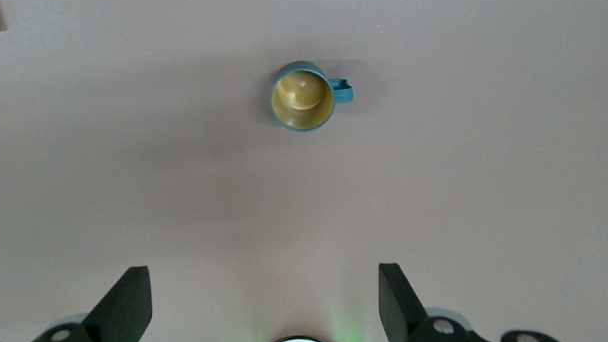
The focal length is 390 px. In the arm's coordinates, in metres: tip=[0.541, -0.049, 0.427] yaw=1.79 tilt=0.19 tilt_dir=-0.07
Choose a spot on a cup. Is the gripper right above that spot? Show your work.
Cup: pixel (304, 96)
Spot straight below the gripper: (295, 87)
Gap right in the picture: about 0.013 m
Gap up in the picture: about -0.013 m
Picture right, in the arm's axes = (cos(yaw), sin(yaw)) = (cos(1.79), sin(1.79)) = (-0.217, 0.976)
Picture up, in the arm's axes = (-sin(yaw), cos(yaw)) = (-0.976, -0.217)
Move = gap right * picture right + gap up * picture up = 0.013 * (-0.217, 0.976) + (-0.013) * (-0.976, -0.217) = (0.010, 0.016) m
Goal = tip + move = (0.541, -0.049) + (0.010, 0.016) = (0.551, -0.033) m
Length of the move = sqrt(0.010^2 + 0.016^2) = 0.019 m
Lined up (within 0.02 m)? 0.019 < 0.02, so yes
